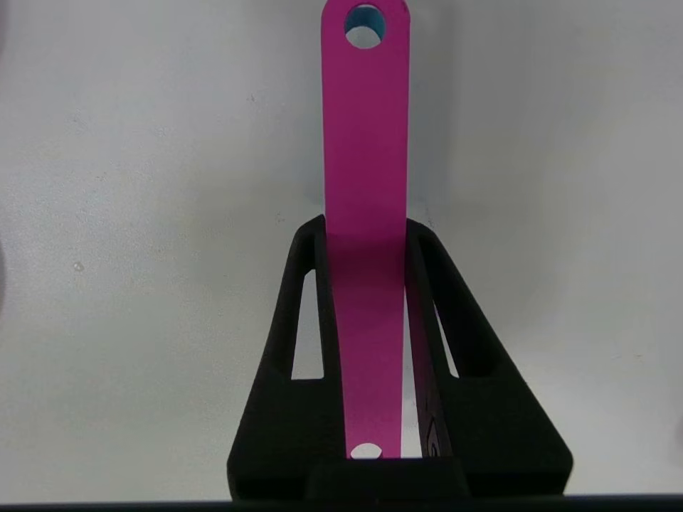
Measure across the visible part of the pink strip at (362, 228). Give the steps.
True span ≈ 1.9 cm
Opposite edges: (326, 228), (405, 228)
Apparent span = 405 - 326 = 79 px
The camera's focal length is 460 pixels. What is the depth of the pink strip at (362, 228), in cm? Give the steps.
Distance = focal length · true span / apparent span = 460 · 1.9 / 79 = 11.1 cm
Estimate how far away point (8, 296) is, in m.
0.14
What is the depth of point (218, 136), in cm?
12.8
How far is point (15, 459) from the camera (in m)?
0.15
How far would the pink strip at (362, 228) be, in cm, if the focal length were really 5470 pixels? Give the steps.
Distance = focal length · true span / apparent span = 5470 · 1.9 / 79 = 131.6 cm
